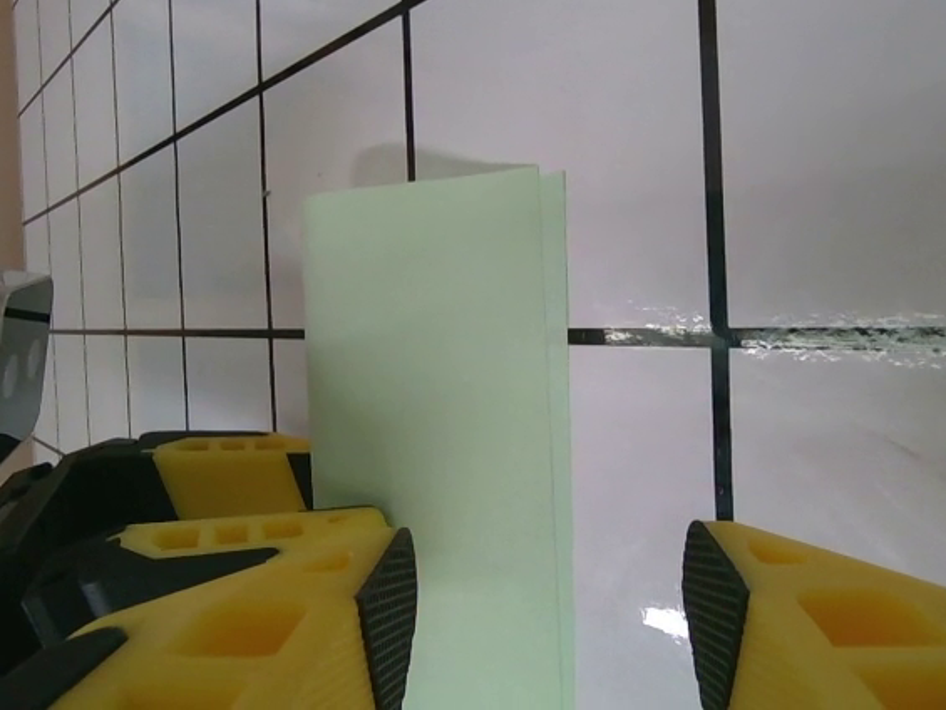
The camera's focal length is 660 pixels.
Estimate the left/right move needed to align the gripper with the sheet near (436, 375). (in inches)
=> 1.2 to the left
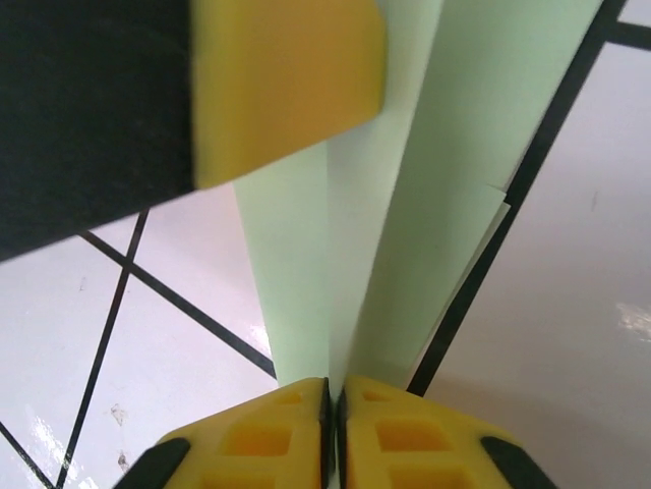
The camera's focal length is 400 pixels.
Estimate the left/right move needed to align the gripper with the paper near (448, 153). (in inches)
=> 1.0 to the right
